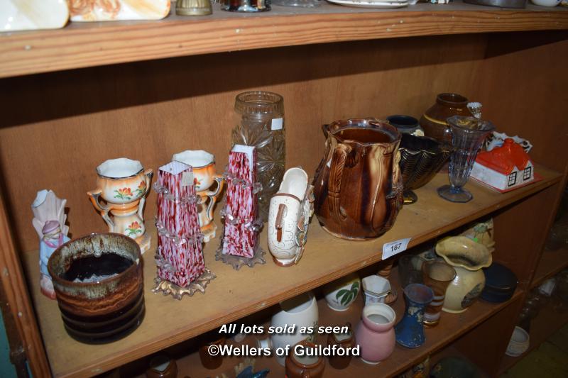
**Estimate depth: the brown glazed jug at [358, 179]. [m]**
0.977m

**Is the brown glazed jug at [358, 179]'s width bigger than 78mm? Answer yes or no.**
yes

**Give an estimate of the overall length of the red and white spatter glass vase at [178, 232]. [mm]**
196mm

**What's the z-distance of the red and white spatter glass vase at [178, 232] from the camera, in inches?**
34.6in

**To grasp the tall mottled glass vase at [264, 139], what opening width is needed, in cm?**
8.7cm

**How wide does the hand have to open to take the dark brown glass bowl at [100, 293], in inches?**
4.7in

